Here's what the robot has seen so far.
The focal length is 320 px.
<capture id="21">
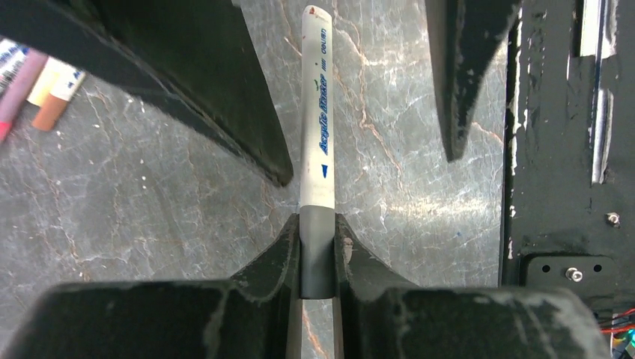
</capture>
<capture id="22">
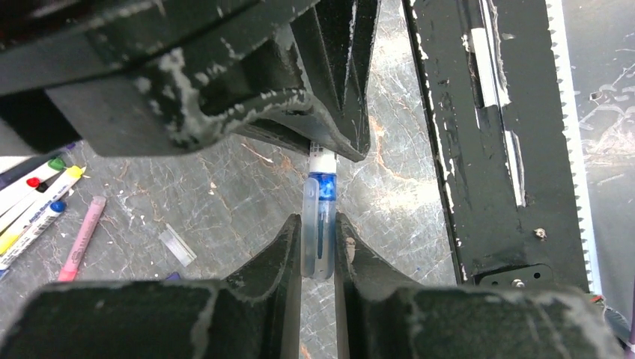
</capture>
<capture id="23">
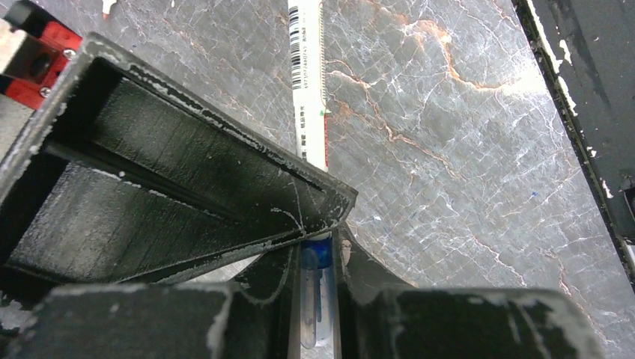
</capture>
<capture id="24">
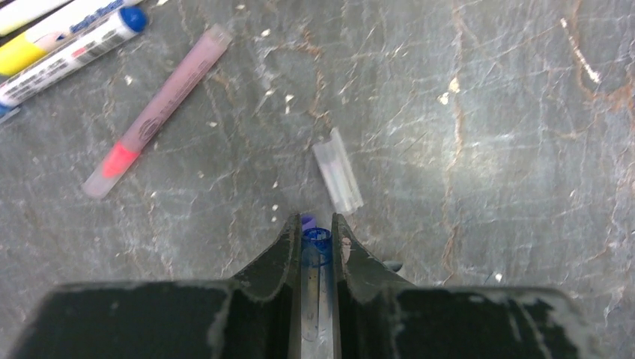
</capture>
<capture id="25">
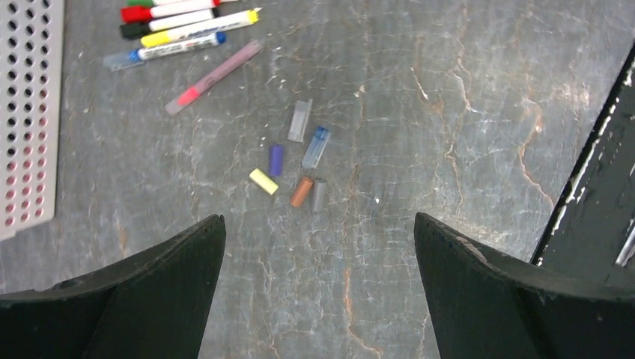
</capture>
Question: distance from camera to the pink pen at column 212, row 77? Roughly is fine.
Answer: As far as I can tell, the pink pen at column 212, row 77 is 320 millimeters from the camera.

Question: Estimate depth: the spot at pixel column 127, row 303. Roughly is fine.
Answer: The z-distance from the camera to the spot at pixel column 127, row 303 is 75 millimeters.

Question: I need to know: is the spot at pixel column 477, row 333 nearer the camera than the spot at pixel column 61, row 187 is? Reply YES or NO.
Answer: YES

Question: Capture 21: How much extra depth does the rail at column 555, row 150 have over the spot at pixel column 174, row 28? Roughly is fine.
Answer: Subtracting the depth of the spot at pixel column 174, row 28 from that of the rail at column 555, row 150 gives 178 millimeters.

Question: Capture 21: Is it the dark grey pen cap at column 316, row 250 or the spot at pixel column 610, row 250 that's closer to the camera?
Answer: Looking at the dark grey pen cap at column 316, row 250 and the spot at pixel column 610, row 250, the camera sits closer to the dark grey pen cap at column 316, row 250.

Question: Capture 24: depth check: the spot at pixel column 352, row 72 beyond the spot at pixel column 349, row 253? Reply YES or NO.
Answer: YES

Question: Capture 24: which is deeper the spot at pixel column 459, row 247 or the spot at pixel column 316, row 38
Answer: For the spot at pixel column 459, row 247 versus the spot at pixel column 316, row 38, the deeper object is the spot at pixel column 459, row 247.

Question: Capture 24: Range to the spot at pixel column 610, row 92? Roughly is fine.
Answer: The z-distance from the camera to the spot at pixel column 610, row 92 is 144 millimeters.

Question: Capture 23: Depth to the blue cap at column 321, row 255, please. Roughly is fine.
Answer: The distance from the camera to the blue cap at column 321, row 255 is 115 millimeters.

